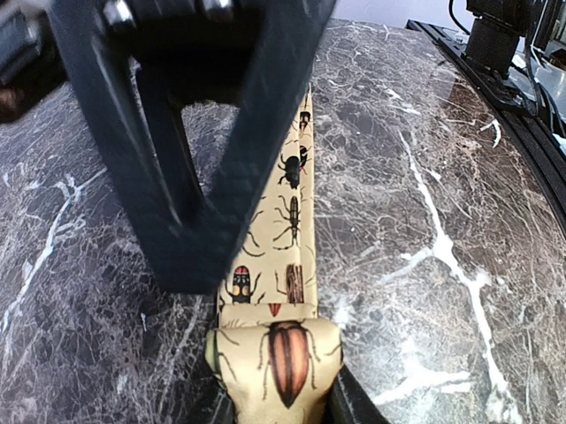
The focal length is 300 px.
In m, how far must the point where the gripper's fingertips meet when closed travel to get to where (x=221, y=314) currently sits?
0.034

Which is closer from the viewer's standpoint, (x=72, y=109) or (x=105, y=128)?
(x=105, y=128)

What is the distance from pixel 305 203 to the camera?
14.8cm

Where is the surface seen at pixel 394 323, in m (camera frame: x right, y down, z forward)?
(0.051, 0.047, 0.118)

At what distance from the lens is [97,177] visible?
0.173m

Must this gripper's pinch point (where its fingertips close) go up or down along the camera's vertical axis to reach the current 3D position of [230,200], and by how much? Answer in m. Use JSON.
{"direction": "up", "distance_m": 0.057}

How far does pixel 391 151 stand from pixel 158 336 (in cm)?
17.3

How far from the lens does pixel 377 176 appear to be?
0.174 metres

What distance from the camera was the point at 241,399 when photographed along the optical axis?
67 millimetres

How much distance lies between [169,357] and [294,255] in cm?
6.7

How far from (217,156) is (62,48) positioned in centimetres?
13.7

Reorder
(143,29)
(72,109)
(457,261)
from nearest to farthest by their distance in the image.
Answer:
(143,29) → (457,261) → (72,109)

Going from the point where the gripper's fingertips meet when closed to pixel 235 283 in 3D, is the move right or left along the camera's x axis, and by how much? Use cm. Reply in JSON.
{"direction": "left", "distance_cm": 1.9}

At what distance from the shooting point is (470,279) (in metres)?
0.129

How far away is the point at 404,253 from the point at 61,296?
0.566ft

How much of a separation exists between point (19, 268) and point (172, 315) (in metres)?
0.103

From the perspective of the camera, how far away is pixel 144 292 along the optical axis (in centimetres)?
12.6

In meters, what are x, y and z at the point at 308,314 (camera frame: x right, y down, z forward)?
(0.013, 0.039, 0.112)

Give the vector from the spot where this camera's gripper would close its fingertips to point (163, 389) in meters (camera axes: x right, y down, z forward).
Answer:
(-0.046, 0.015, 0.007)

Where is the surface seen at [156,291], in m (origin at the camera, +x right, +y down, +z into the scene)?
(-0.053, 0.035, 0.127)

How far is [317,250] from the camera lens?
14.1 cm

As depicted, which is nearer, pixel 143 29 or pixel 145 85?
pixel 143 29

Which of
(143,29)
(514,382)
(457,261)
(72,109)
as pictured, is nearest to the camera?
(143,29)

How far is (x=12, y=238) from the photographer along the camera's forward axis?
14.1cm

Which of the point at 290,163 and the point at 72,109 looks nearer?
the point at 290,163

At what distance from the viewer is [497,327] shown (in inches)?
4.40
